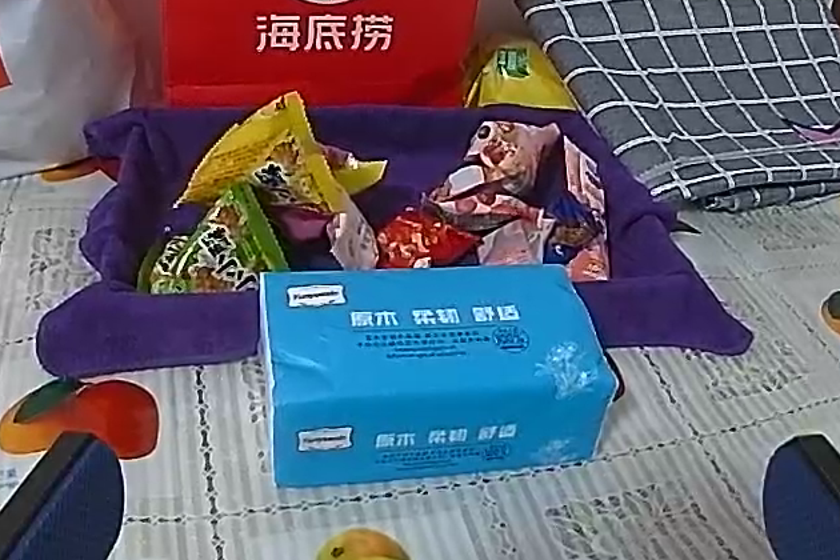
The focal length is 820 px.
Q: How far should the jaws open to grab the blue tissue pack at pixel [394, 372]? I need it in centimeters.
A: 9.7 cm.
Q: How far does the blue tissue pack at pixel [394, 372] extend at its longest? I need it in centimeters.
A: 15.2 cm.
Q: From where this photo was taken, how far away is the purple cloth at pixel [106, 331]? I need it in centimeters.
A: 38.1 cm.
Q: What's the camera depth reading for the green packet at pixel [231, 246]? I need it in centimeters.
A: 42.4 cm.
